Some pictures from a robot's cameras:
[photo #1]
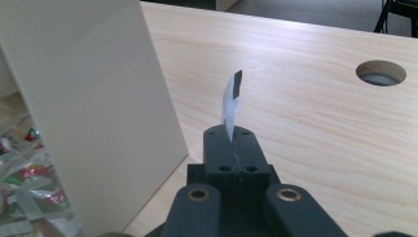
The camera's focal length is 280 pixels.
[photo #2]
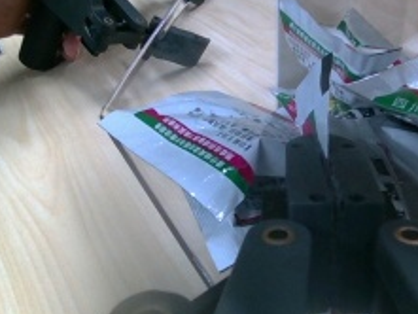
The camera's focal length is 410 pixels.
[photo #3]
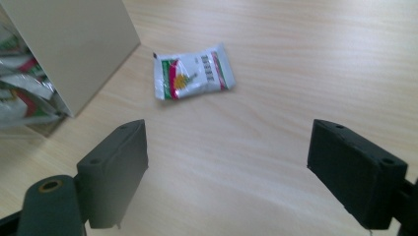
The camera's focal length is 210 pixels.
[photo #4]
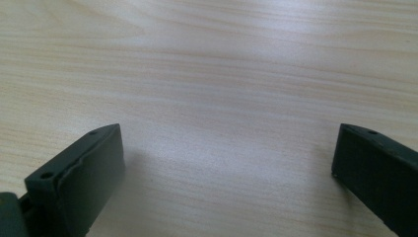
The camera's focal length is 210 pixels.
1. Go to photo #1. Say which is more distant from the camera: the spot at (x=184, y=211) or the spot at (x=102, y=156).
the spot at (x=102, y=156)
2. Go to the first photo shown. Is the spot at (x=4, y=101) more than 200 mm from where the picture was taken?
no
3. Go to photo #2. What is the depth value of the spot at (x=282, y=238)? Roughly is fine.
74 mm
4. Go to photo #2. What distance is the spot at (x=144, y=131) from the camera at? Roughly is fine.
146 mm
